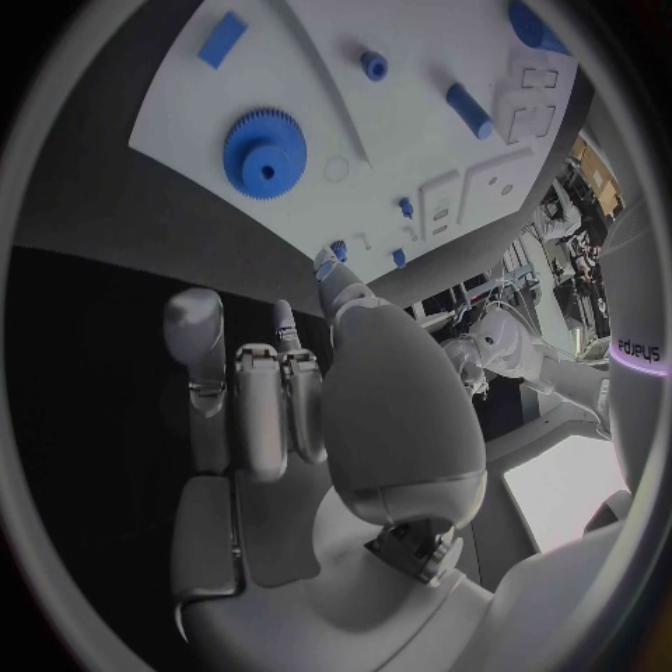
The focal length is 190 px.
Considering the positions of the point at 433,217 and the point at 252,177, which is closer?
the point at 252,177

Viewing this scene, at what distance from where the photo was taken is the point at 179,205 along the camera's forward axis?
0.117m

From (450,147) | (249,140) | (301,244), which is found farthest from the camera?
(301,244)

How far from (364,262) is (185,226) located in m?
0.259

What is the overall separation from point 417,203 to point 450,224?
0.315 feet

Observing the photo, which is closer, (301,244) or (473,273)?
(301,244)

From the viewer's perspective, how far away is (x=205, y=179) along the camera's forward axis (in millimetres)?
107

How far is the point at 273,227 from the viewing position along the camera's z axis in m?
0.179

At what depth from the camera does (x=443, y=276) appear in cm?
49.9

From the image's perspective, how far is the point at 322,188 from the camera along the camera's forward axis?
15.5 cm

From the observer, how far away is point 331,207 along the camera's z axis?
0.590ft

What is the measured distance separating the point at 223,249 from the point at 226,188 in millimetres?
76

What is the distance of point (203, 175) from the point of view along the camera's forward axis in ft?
0.339

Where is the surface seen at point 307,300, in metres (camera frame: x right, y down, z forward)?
(-0.047, -0.057, 0.377)

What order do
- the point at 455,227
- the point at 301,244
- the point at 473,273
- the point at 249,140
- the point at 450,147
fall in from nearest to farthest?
the point at 249,140 → the point at 450,147 → the point at 301,244 → the point at 455,227 → the point at 473,273

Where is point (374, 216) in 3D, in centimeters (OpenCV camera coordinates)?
(5.3, -11.6, 20.8)

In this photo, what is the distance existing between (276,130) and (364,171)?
0.295 ft

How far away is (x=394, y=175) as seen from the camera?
157 millimetres

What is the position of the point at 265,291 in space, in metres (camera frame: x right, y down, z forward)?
(-0.108, -0.058, 0.297)

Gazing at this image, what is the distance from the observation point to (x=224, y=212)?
0.146 metres

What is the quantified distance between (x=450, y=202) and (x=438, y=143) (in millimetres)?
92

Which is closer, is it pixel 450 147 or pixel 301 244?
pixel 450 147

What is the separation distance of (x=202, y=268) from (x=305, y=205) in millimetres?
139
